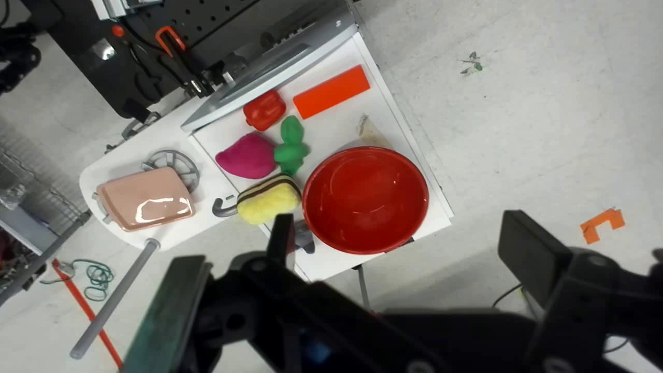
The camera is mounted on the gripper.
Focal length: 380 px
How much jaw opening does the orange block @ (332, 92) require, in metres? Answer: 0.031 metres or so.
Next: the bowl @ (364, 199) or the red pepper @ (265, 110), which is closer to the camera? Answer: The red pepper, it seems.
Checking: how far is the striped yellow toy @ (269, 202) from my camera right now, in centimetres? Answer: 48.6 centimetres, roughly.
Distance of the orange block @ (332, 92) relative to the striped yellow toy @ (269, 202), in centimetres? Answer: Somewhere around 15.9 centimetres.
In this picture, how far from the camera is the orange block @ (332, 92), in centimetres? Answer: 45.0 centimetres, roughly.
